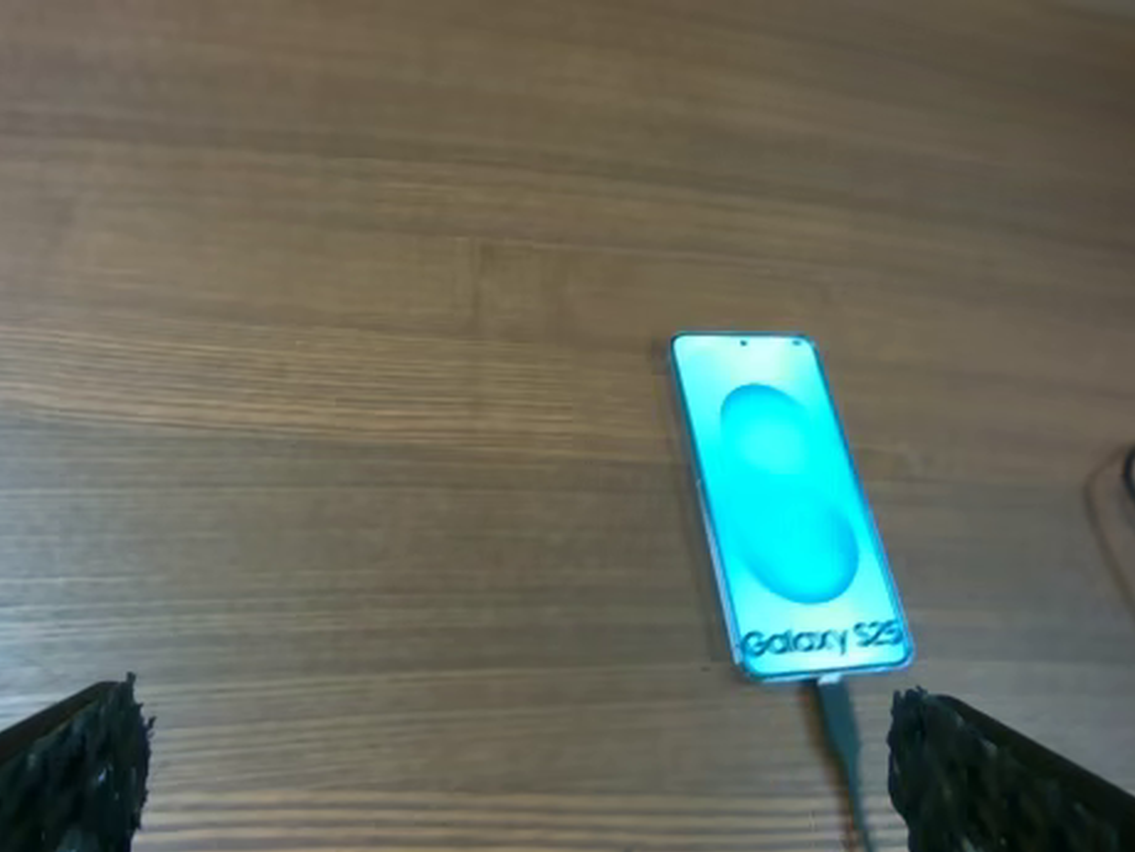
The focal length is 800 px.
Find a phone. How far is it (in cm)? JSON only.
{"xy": [815, 618], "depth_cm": 29.5}
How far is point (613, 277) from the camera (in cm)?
36.3
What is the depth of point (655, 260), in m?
0.37
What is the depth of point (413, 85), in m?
0.39
